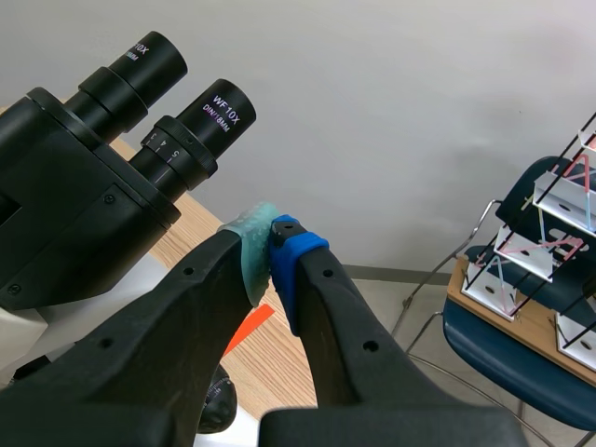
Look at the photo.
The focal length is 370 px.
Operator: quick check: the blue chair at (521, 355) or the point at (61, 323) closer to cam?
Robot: point at (61, 323)
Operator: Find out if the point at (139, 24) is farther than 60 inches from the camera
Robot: no
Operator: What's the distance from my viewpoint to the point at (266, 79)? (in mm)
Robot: 969
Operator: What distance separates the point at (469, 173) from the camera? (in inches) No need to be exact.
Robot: 47
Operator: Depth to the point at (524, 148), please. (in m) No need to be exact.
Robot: 1.13
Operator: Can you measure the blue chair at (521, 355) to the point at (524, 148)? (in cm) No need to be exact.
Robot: 62
